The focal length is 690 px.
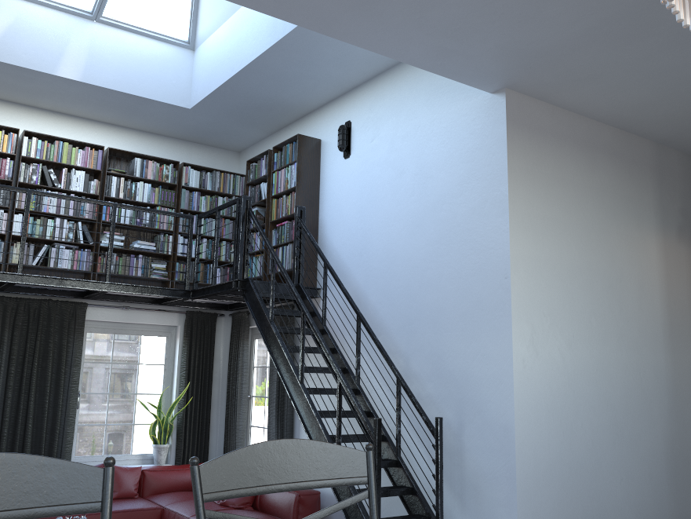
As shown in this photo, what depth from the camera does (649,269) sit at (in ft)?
20.0

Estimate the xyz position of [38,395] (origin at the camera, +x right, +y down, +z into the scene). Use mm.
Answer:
(-3228, 1423, 7319)

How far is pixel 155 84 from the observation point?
748 centimetres

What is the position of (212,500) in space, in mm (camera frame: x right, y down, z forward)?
(-252, 455, 1329)

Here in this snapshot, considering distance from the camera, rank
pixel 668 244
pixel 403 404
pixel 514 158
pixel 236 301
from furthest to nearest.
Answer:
pixel 236 301
pixel 668 244
pixel 403 404
pixel 514 158

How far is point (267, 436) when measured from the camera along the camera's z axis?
7.97m

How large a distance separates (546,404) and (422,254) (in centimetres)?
158

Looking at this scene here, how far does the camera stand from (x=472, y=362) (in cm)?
528

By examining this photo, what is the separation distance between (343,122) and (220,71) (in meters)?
1.37

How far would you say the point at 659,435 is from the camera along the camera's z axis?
5.85 meters

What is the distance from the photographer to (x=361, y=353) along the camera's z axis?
643cm

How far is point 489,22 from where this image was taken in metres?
4.35

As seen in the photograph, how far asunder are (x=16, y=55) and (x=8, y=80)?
448 millimetres

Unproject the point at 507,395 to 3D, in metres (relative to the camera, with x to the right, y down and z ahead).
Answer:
(1.15, 0.96, 4.96)

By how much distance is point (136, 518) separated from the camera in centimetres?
677

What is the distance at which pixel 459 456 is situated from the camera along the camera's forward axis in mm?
5287

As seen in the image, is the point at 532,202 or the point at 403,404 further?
the point at 403,404

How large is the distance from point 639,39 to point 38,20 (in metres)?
5.59

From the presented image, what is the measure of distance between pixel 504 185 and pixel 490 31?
4.00 ft

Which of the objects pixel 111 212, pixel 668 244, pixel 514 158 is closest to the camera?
pixel 514 158

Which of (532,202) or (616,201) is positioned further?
(616,201)

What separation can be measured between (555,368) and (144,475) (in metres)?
4.67

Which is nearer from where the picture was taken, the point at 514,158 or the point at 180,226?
the point at 514,158
